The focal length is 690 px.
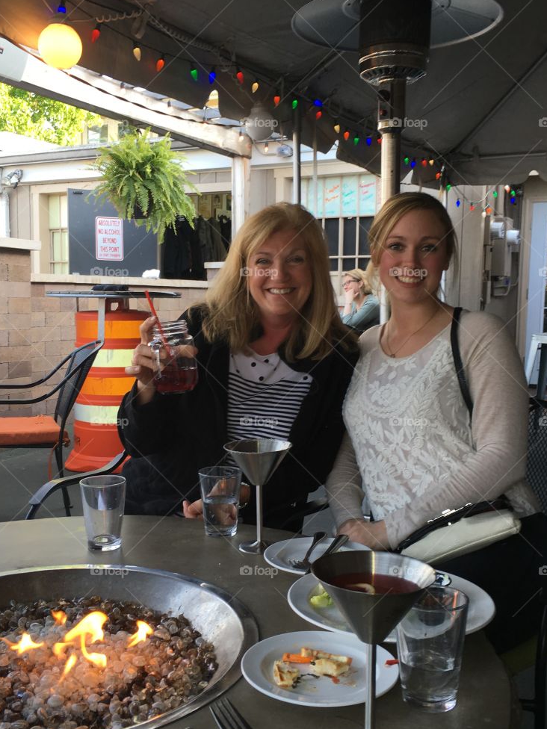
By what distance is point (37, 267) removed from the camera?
666cm

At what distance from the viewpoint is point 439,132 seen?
566cm

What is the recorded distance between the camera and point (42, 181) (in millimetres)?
12128

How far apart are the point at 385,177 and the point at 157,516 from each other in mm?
2158

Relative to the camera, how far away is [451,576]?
132cm

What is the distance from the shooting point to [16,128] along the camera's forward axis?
14072 millimetres

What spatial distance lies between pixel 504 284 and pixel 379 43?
867 cm

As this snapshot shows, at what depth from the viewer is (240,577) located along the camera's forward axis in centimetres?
139

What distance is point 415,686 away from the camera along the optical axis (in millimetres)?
968

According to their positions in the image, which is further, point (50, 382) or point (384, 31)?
point (50, 382)

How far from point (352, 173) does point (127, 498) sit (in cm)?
899

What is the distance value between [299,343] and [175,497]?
2.10 feet

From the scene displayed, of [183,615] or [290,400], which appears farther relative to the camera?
[290,400]

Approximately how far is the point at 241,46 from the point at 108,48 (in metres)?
0.73

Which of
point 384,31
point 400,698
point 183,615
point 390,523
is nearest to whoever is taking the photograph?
point 400,698

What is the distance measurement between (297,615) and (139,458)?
122 cm

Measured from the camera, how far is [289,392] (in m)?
2.17

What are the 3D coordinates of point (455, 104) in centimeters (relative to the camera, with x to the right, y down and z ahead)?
(129, -185, 500)

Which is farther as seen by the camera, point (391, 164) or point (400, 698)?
point (391, 164)

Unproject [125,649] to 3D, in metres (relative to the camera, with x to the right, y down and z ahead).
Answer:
(-0.29, 0.56, 1.32)

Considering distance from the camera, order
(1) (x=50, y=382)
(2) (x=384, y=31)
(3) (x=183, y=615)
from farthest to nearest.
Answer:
1. (1) (x=50, y=382)
2. (2) (x=384, y=31)
3. (3) (x=183, y=615)

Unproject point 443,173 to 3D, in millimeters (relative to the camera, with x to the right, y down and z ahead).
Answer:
(1588, -1787, 6556)

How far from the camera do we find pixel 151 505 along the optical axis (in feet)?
7.34
